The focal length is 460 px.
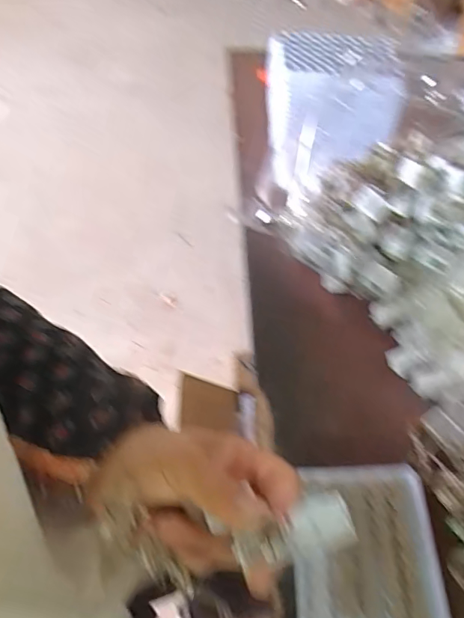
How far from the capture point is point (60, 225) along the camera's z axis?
179.2 cm

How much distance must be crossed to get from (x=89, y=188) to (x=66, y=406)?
173.4 centimetres

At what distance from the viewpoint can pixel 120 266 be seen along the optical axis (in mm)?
1589

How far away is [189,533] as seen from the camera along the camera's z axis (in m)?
0.23

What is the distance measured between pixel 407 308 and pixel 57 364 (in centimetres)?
28.9

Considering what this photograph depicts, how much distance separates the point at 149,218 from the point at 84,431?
5.070 ft

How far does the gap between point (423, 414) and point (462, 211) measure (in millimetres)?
170

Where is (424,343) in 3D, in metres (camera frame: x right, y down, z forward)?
(0.172, 0.031, 0.392)

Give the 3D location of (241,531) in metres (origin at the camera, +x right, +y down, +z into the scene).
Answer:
(0.005, 0.108, 0.213)

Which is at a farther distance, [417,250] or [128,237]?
[128,237]

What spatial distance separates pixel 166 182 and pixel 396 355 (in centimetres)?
161.5

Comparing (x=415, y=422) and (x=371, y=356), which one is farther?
(x=371, y=356)

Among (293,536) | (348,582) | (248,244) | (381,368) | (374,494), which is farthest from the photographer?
(248,244)

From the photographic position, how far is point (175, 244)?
1635mm

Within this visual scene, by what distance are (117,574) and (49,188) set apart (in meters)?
1.72

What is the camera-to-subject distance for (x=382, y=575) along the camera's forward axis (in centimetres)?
27.0

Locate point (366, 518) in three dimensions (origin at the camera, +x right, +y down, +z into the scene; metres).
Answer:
(0.093, 0.145, 0.294)

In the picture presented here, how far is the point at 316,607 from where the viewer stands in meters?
0.26

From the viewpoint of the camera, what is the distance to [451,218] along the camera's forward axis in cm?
38.2

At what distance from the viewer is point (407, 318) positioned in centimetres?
41.0

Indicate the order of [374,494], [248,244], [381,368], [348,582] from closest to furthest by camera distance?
[348,582]
[374,494]
[381,368]
[248,244]

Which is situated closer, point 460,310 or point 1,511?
point 1,511

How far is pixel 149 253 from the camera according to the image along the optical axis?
165.8 centimetres
